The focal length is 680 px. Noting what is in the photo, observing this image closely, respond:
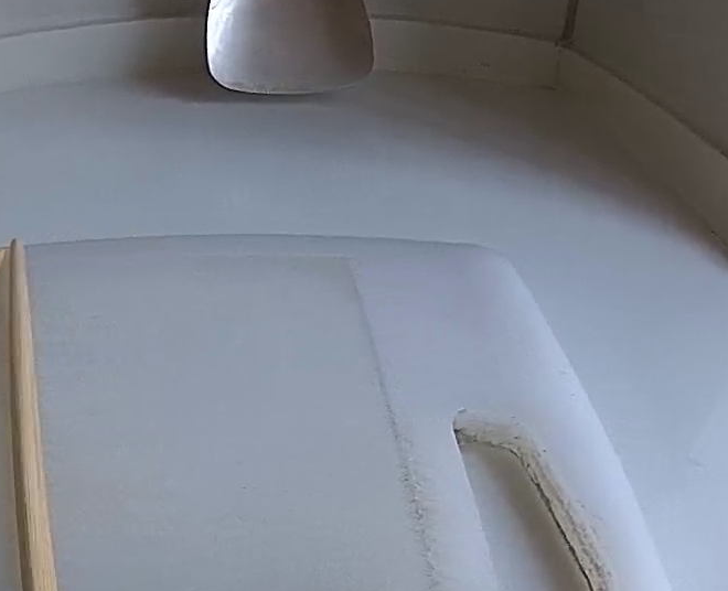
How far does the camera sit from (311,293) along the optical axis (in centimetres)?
20.8

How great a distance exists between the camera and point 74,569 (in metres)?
0.119

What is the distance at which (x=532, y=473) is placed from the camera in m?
0.163

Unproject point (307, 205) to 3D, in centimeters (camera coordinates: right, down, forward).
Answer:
(-2.2, -3.7, 27.6)

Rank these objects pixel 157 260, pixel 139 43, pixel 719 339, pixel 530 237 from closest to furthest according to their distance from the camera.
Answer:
1. pixel 157 260
2. pixel 719 339
3. pixel 530 237
4. pixel 139 43

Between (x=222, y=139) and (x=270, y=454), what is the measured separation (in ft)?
0.710

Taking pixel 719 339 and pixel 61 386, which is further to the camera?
pixel 719 339

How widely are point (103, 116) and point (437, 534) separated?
30.6 centimetres

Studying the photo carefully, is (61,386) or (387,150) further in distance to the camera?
(387,150)

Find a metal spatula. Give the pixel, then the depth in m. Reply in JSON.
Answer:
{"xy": [290, 20], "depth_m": 0.365}

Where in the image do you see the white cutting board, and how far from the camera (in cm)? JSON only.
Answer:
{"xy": [218, 406], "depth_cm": 16.3}

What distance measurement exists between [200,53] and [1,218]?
0.225 metres

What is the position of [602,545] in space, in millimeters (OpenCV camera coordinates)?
(59, 55, 147)

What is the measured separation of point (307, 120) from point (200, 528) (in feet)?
0.883

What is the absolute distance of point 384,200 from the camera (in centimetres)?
28.9

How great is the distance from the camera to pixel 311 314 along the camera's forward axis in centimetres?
19.9

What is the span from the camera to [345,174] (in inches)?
12.05

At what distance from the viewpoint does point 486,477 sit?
15.9 centimetres

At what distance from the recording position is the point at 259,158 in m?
0.313
